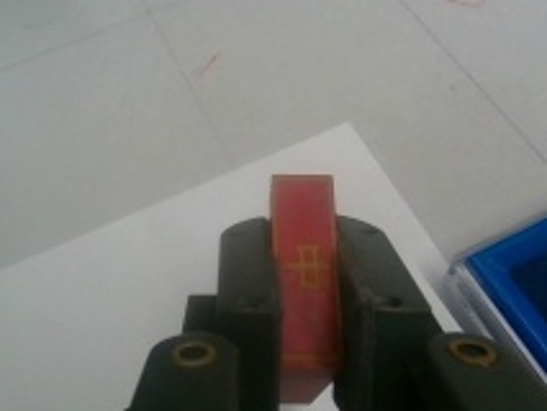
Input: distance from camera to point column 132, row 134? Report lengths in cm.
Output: 20.2 cm
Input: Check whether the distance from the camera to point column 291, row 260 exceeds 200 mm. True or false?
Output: false
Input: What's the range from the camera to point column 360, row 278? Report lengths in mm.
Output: 83 mm
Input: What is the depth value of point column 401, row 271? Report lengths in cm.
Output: 8.6 cm
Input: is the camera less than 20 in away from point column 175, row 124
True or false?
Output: true
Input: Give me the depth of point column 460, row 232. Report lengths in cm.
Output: 17.4 cm
